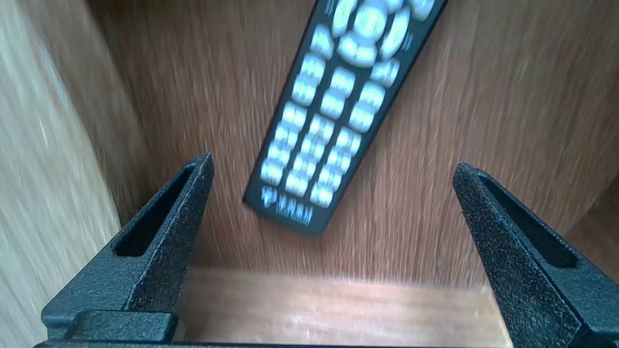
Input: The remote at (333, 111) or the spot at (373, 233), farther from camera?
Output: The spot at (373, 233).
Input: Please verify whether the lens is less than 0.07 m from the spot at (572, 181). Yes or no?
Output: No.
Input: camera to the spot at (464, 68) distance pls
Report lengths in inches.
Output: 6.0 in.
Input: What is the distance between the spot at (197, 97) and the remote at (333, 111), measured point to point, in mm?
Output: 84 mm.
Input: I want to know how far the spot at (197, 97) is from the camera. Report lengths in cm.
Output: 18.3 cm.
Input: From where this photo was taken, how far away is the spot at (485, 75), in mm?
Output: 151 mm.
